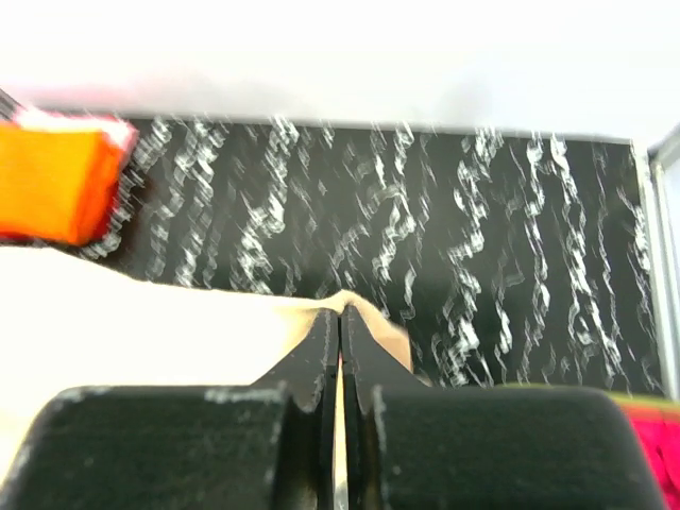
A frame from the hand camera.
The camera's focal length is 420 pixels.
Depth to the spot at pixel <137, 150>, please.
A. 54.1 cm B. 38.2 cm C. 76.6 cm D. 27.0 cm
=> C
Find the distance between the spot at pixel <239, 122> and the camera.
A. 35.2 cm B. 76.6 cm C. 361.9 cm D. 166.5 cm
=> B
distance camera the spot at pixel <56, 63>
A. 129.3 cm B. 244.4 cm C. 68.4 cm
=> C
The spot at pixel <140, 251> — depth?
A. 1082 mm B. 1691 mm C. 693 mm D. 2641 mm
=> C
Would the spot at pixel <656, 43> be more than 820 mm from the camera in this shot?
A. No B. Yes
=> A
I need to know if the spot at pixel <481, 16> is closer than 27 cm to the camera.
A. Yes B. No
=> B
